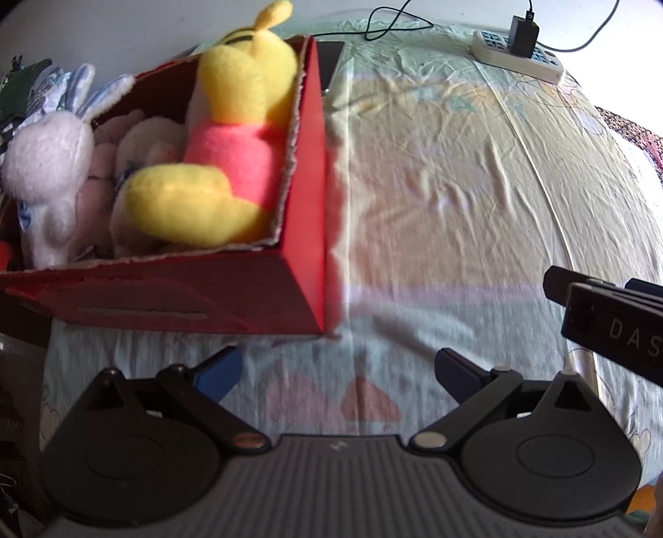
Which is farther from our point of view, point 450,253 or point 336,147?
point 336,147

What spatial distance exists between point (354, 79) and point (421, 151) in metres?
0.162

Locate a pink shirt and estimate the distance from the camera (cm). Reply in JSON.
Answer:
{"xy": [223, 157], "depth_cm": 11.5}

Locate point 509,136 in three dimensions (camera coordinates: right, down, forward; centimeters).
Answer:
(19.9, -16.6, 30.1)

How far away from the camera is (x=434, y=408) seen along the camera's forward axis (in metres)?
0.198

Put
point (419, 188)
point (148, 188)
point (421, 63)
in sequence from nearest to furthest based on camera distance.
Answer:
point (148, 188)
point (419, 188)
point (421, 63)

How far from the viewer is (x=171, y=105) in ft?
0.712

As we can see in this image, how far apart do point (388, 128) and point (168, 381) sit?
316 mm

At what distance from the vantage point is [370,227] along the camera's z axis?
10.15 inches

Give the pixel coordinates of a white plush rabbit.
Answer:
(45, 166)

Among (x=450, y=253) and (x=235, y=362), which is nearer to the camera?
(x=235, y=362)

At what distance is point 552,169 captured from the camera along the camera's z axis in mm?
281

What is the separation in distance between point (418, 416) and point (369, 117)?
1.002ft

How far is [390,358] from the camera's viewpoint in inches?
8.41

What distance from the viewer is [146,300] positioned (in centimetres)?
15.2

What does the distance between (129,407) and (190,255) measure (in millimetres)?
62

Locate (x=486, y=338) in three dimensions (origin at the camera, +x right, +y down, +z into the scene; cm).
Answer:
(11.0, 4.8, 21.4)

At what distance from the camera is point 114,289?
133 millimetres

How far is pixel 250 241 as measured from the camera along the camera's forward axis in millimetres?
116

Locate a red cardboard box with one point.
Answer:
[307, 248]
